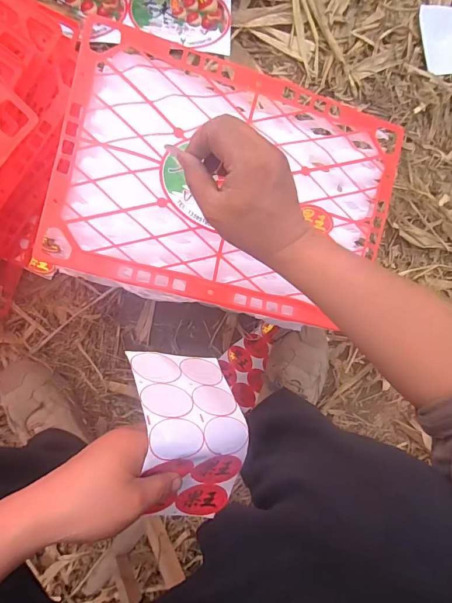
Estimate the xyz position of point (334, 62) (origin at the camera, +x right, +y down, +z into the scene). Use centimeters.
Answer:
(18.9, -41.3, 65.9)

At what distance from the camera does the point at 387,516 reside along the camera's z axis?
27.0cm

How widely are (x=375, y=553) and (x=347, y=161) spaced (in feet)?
1.400

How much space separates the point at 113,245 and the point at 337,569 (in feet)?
1.223

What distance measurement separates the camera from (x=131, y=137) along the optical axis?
43.9 cm

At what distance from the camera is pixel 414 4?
666 mm

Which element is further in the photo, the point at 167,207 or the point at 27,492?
the point at 167,207

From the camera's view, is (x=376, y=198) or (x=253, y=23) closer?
(x=376, y=198)

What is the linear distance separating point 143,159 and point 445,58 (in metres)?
0.588

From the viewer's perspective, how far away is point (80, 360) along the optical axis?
0.672 meters

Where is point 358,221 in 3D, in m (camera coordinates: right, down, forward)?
(0.176, -0.106, 0.505)

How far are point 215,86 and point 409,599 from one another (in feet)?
1.718

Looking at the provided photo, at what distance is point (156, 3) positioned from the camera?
618 millimetres

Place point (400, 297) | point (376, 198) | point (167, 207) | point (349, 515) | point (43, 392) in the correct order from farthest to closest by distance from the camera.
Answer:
point (43, 392)
point (376, 198)
point (167, 207)
point (400, 297)
point (349, 515)

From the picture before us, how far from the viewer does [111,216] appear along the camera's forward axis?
1.465 ft

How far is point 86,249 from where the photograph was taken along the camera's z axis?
442 millimetres

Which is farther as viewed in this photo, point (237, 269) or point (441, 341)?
point (237, 269)

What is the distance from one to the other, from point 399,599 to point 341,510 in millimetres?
59

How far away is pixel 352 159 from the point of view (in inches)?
19.49

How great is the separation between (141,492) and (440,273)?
0.653m

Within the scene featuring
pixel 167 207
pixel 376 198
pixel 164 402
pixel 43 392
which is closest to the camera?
pixel 164 402

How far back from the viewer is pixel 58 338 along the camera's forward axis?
2.151ft

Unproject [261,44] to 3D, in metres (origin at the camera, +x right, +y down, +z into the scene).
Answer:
(0.061, -0.438, 0.650)
